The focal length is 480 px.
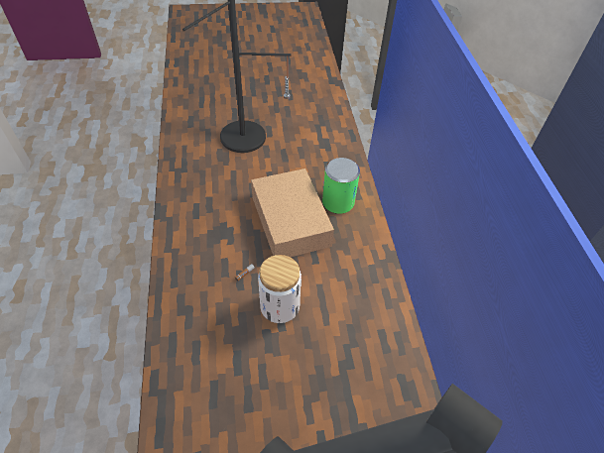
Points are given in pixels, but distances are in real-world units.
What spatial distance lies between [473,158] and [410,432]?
35.35 inches

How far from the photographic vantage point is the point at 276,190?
40.58 inches

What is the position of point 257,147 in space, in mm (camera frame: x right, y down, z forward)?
(-110, -197, 1187)

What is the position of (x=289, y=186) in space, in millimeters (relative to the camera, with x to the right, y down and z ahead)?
(-28, -87, 1039)

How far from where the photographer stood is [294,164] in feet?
3.832

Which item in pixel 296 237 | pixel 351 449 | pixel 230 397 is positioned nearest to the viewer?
pixel 351 449

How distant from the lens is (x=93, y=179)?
2.390m

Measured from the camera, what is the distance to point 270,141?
3.990 feet

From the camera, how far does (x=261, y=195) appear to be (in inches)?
40.18

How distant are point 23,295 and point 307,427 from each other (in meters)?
1.652

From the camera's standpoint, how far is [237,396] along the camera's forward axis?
81.7cm

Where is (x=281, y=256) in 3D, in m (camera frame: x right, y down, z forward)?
(-0.036, 0.052, 0.844)

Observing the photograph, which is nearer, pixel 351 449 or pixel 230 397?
pixel 351 449

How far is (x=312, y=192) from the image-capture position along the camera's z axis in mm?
1030

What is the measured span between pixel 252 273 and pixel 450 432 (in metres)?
0.548

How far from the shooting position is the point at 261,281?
0.821 m

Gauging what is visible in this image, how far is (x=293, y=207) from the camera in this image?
1003 millimetres

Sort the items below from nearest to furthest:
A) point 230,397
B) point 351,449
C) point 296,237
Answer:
1. point 351,449
2. point 230,397
3. point 296,237

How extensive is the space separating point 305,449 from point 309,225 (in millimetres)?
491

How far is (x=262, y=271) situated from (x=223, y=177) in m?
0.381

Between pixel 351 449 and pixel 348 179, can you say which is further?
pixel 348 179

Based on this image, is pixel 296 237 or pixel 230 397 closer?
pixel 230 397

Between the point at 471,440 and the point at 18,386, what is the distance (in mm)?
1774
